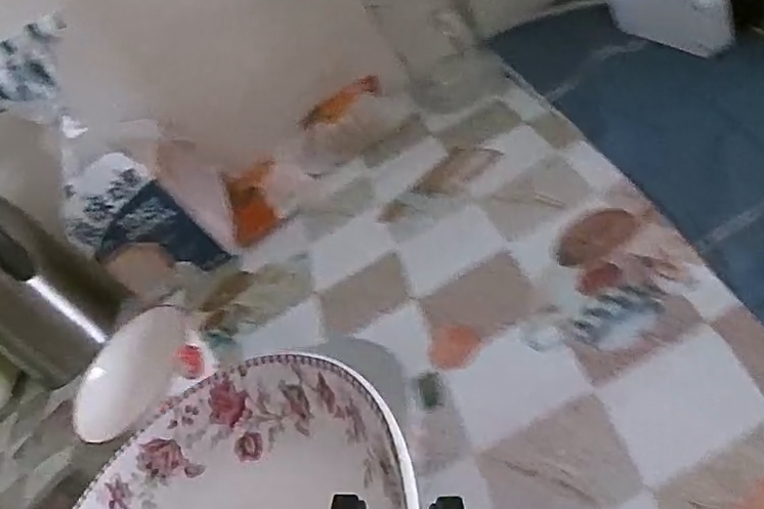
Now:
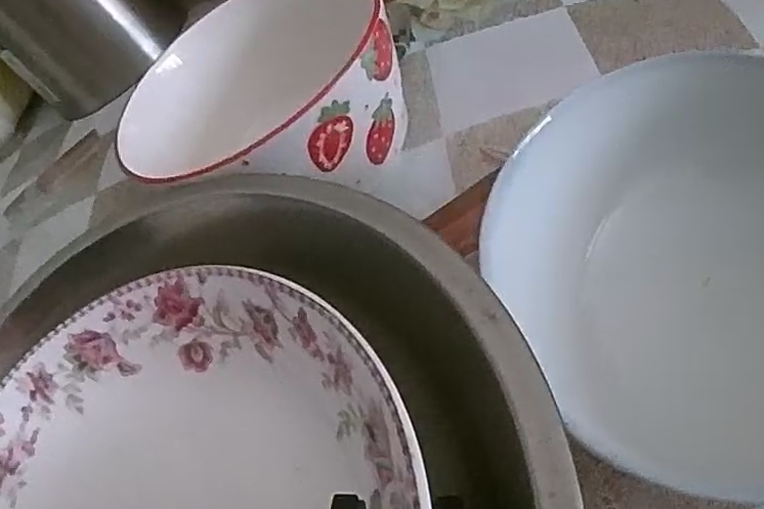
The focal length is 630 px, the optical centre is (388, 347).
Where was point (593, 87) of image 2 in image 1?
hidden
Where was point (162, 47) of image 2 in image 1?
[104, 335]
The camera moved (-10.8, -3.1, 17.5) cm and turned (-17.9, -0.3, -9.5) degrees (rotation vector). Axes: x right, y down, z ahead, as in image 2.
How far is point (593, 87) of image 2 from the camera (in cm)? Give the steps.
Same point in image 1: hidden, so can't triangulate
Depth ≈ 14.4 cm
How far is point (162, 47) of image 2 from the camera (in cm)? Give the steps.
Same point in image 1: (104, 335)
Lens distortion: too large to triangulate
Depth ≈ 38.2 cm
